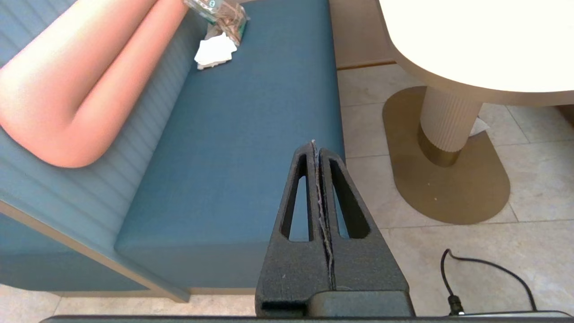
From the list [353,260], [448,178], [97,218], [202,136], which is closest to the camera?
[353,260]

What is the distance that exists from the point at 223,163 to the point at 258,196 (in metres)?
0.136

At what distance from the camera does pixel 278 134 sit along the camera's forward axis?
0.725 m

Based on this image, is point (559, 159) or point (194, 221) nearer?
point (194, 221)

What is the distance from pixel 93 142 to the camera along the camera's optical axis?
57.1 cm

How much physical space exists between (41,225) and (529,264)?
119.4 cm

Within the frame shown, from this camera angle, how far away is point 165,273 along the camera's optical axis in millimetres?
742

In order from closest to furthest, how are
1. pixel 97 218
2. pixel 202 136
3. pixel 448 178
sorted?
pixel 97 218
pixel 202 136
pixel 448 178

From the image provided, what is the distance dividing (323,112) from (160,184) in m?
0.436

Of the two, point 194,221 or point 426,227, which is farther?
point 426,227

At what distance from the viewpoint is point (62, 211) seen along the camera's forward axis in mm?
526

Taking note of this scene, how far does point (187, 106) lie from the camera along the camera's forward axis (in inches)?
34.22

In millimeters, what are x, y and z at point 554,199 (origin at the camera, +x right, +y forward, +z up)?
(884, 969, -111)

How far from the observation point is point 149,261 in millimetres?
666

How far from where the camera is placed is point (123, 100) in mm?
655

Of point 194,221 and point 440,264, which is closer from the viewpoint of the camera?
point 194,221

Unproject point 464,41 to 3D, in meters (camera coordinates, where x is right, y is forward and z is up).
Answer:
(0.235, 0.389, 0.167)

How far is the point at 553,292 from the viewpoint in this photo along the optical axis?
798mm

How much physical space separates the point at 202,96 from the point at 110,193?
0.394m

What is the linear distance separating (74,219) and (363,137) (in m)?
1.026

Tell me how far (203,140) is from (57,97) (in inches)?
12.52

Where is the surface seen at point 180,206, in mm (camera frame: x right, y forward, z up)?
(-239, 641, -89)

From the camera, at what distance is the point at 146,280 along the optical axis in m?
0.722
